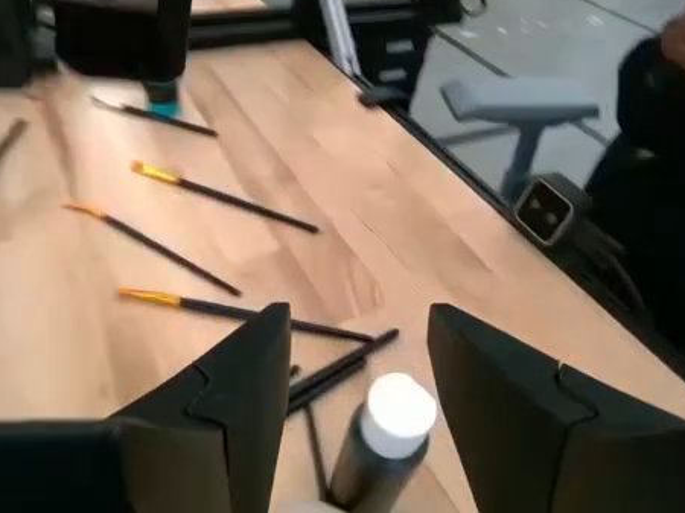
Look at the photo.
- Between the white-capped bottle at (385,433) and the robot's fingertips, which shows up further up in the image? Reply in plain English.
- In the image, the robot's fingertips appear further up.
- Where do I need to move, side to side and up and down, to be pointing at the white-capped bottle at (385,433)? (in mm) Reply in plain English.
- Shift it 15 millimeters to the right and 74 millimeters down.
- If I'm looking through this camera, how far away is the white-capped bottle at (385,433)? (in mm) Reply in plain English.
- About 184 millimeters.
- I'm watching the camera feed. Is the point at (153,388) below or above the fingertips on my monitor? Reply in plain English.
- In the photo, the point at (153,388) is below the fingertips.
